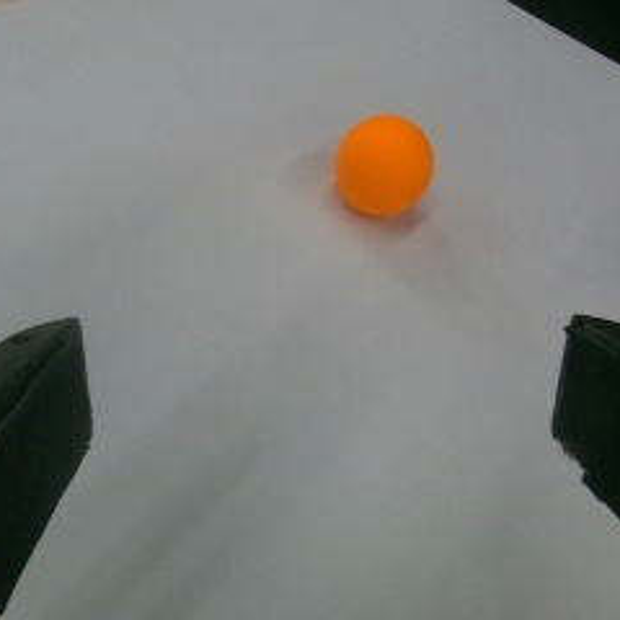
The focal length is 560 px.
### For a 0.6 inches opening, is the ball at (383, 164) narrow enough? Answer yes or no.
No

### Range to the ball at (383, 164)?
8.4 inches.

